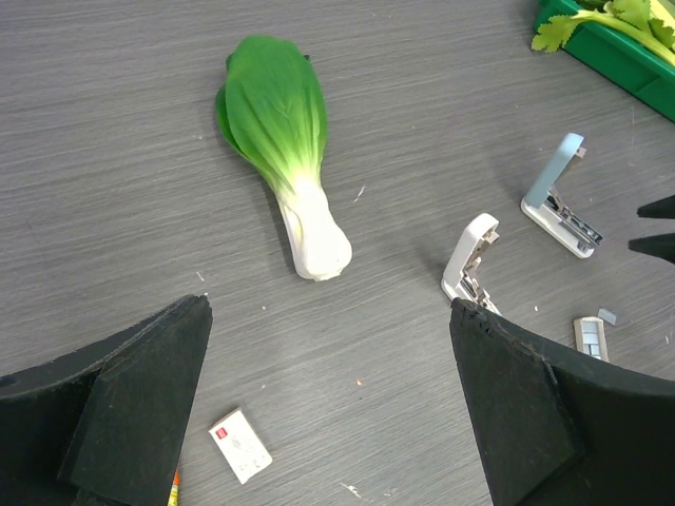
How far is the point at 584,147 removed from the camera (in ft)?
1.788

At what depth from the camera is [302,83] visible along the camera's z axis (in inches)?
15.44

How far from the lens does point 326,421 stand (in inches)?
15.34

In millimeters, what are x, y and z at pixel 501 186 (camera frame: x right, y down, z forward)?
(197, -84, 498)

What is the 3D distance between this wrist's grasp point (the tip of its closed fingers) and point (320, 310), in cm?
26.6

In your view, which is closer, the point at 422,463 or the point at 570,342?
the point at 422,463

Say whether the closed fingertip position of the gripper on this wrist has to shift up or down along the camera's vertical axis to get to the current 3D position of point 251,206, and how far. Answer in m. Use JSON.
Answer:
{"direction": "up", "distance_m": 0.068}

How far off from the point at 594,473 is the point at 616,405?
0.016 m

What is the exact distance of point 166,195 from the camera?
40.3 centimetres

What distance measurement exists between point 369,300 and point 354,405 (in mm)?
103

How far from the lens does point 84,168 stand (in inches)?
15.39

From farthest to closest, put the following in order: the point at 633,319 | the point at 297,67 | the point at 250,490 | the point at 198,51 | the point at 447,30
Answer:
the point at 447,30
the point at 633,319
the point at 198,51
the point at 297,67
the point at 250,490

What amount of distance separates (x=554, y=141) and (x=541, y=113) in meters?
0.042

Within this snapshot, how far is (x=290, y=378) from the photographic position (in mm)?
391

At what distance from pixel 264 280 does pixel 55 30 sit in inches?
13.07

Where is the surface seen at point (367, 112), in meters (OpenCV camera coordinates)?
(0.034, -0.165, 0.479)

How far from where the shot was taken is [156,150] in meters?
0.411

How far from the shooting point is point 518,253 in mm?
482

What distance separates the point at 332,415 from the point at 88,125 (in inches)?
14.47

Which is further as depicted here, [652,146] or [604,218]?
[652,146]

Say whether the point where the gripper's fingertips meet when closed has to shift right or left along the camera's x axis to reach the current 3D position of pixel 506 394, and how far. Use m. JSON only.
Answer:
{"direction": "right", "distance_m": 0.045}

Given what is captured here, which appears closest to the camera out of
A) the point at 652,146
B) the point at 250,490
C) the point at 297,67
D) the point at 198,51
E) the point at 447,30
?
the point at 250,490

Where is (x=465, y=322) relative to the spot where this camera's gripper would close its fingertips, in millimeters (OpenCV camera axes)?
(44, 3, -18)

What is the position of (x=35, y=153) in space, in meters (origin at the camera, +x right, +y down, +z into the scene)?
(-0.284, -0.095, 0.384)

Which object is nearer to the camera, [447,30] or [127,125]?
[127,125]

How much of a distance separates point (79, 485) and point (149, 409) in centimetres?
2.7

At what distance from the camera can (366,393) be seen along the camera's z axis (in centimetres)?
40.4
